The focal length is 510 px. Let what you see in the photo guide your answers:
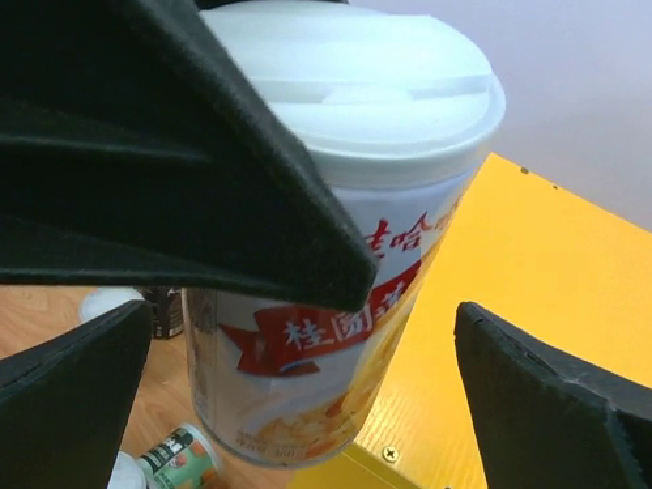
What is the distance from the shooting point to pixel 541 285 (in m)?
0.369

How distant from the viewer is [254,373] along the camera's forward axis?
0.399 feet

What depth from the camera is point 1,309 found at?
63.0 centimetres

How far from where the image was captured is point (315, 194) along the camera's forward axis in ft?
0.253

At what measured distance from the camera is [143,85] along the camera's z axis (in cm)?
6.7

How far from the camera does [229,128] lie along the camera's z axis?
70 millimetres

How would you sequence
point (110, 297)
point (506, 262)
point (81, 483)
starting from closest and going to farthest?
point (81, 483) < point (506, 262) < point (110, 297)

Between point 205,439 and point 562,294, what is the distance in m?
0.363

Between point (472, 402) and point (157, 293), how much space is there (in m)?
0.513

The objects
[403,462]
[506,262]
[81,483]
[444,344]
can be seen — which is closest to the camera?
[81,483]

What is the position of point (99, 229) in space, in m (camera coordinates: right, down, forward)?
(-0.037, -0.002, 0.082)

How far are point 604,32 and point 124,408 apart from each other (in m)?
0.536

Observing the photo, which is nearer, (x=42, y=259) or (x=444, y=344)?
(x=42, y=259)

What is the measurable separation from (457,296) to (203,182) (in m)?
0.289

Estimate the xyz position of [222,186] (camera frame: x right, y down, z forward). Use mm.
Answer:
(-15, -9, 76)

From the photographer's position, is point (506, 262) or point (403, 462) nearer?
point (403, 462)

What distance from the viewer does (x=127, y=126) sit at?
7.1 centimetres

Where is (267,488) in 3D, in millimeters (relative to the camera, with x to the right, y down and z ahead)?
(-65, 269, 557)

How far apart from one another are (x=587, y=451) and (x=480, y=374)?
2.03 inches

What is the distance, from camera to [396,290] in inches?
4.13

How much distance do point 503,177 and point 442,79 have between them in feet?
1.312

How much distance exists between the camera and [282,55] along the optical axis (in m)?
0.096

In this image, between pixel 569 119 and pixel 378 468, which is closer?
pixel 378 468
